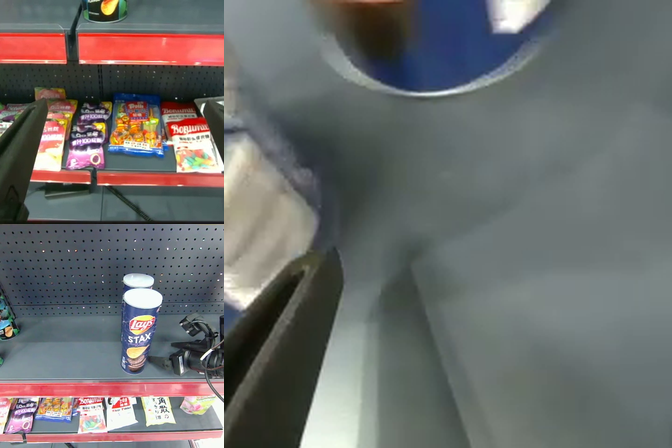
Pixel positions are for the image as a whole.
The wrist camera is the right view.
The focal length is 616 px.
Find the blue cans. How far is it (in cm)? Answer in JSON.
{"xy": [430, 26], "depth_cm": 14.1}
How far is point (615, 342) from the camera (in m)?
0.139
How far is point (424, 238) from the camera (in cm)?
15.2
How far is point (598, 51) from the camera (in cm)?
17.2
